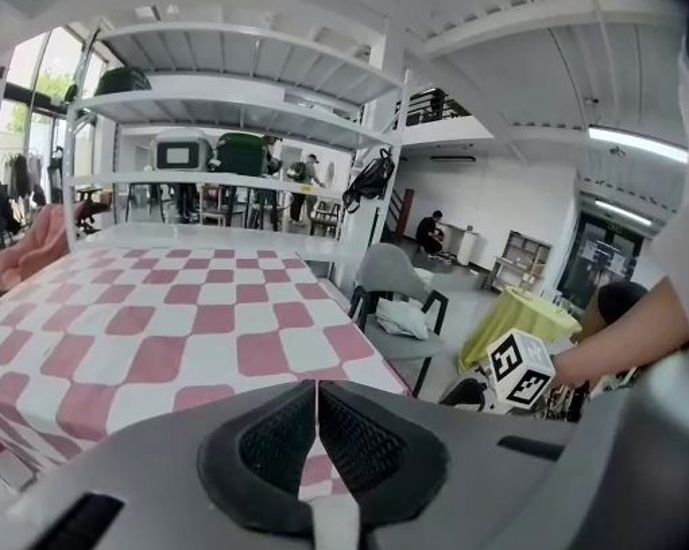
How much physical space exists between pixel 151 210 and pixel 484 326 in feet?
20.218

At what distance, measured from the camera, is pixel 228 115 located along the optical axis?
3.180 ft

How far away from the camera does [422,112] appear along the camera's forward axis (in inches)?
168.13

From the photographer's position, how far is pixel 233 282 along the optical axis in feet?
1.374

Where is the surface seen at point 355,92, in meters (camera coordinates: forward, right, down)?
(1.309, 0.130, -1.443)

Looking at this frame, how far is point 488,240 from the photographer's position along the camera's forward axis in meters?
4.031

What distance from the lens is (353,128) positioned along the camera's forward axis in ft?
3.557

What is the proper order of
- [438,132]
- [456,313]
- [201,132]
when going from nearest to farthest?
1. [201,132]
2. [456,313]
3. [438,132]

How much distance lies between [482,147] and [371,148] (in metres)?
3.725

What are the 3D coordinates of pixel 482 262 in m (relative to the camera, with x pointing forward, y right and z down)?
(4.171, 3.053, -0.291)

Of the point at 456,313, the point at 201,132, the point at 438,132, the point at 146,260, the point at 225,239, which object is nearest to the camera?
the point at 146,260

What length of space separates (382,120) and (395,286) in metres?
1.466

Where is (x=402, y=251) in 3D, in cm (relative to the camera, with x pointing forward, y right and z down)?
(120.6, 34.6, -14.0)

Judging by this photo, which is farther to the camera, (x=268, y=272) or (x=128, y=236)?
(x=128, y=236)

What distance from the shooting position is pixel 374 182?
1.238 metres

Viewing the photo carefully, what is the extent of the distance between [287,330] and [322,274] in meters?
1.852

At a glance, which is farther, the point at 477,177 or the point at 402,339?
the point at 477,177

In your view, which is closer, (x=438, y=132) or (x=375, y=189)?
(x=375, y=189)

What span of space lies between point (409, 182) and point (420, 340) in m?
5.692

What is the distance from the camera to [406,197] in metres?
4.401

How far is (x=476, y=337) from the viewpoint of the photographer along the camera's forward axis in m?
1.337

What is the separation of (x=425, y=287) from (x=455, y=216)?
437.2 centimetres

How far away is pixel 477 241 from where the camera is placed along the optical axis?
166.23 inches
